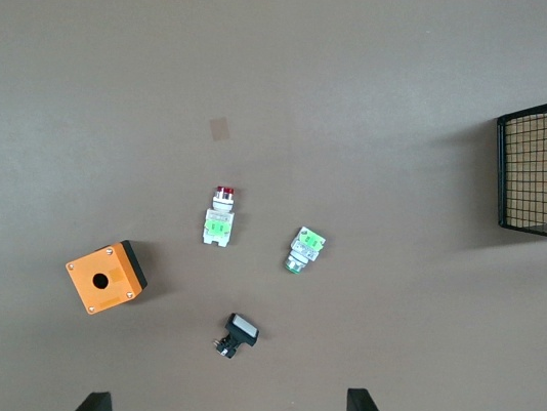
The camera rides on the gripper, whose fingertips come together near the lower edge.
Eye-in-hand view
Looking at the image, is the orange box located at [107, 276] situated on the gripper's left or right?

Should be left.

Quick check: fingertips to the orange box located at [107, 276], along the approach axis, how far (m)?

0.367 m.

